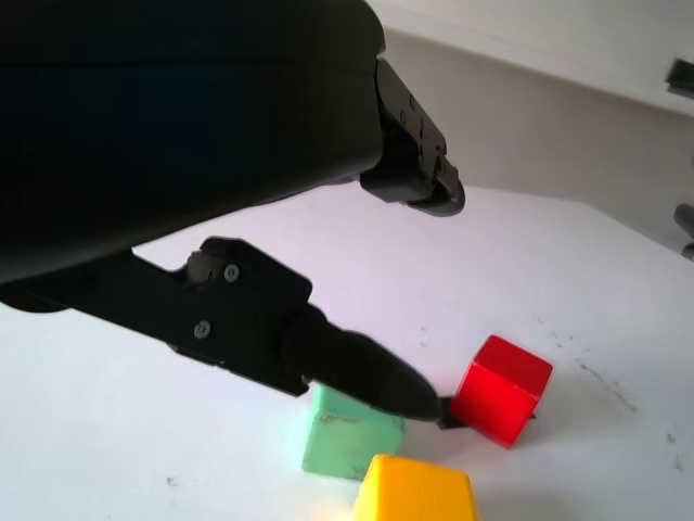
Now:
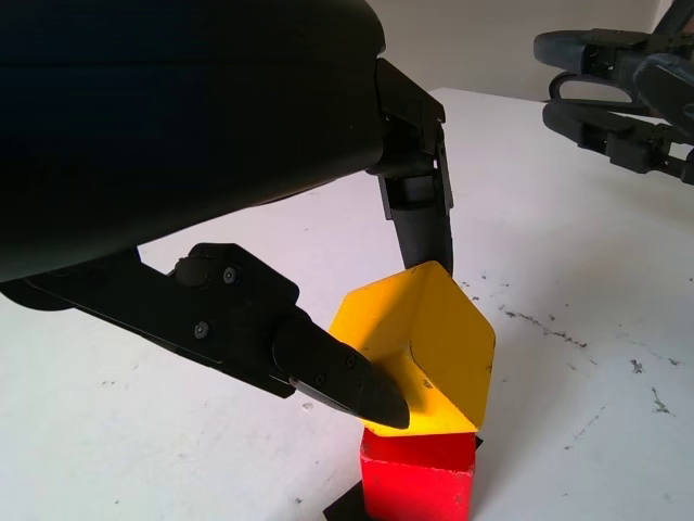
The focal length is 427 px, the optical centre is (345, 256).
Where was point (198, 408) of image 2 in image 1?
[343, 308]
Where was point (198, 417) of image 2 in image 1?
[343, 312]
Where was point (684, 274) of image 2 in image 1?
out of view
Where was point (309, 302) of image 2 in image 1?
[429, 282]
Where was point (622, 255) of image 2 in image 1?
out of view
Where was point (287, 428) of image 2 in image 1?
[403, 340]
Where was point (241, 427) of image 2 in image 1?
[371, 328]
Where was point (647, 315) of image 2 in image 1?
out of view
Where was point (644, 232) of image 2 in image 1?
out of view
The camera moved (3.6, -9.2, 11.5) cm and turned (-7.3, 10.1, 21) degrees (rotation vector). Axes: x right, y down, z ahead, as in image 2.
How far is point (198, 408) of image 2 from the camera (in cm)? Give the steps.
Match in image 1: (343, 308)
Lens distortion: small
Corrected for the turn = (343, 308) rotated by (7.3, -10.1, -21) degrees = (278, 266)
Disparity in y = 266 - 408 = -142 px
Pixels from centre = 266 - 256 = 10 px
Depth = (focal length * move down - pixels from centre * move ahead) / disparity = (427 * (-9.2) - 10 * 11.5) / (-142) = (-3928.4 - 115) / (-142) = -4043.4 / (-142) = 28.5 cm
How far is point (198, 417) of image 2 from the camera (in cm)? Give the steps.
Match in image 1: (343, 312)
Lens distortion: small
Corrected for the turn = (343, 312) rotated by (7.3, -10.1, -21) degrees = (279, 269)
Disparity in y = 269 - 417 = -148 px
Pixels from centre = 269 - 256 = 13 px
Depth = (focal length * move down - pixels from centre * move ahead) / disparity = (427 * (-9.2) - 13 * 11.5) / (-148) = (-3928.4 - 149.5) / (-148) = -4077.9 / (-148) = 27.6 cm
